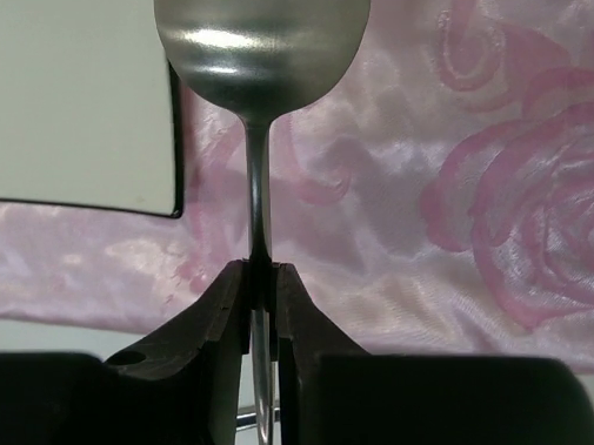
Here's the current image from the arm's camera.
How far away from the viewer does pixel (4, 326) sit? 29.7 centimeters
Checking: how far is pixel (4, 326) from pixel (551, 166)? 32.7 centimeters
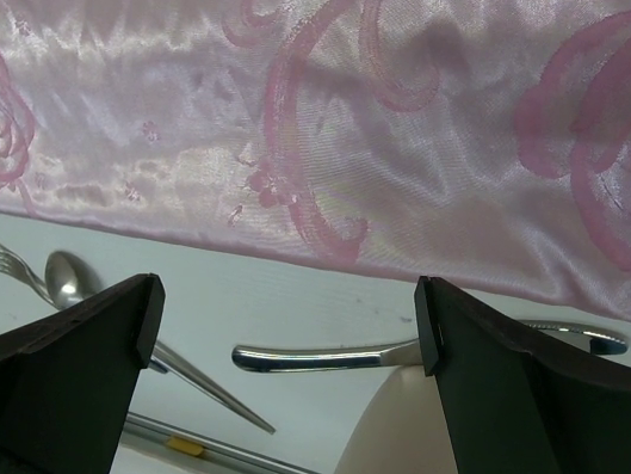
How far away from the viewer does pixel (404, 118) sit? 19.2 centimeters
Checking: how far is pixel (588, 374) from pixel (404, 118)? 13.7 centimeters
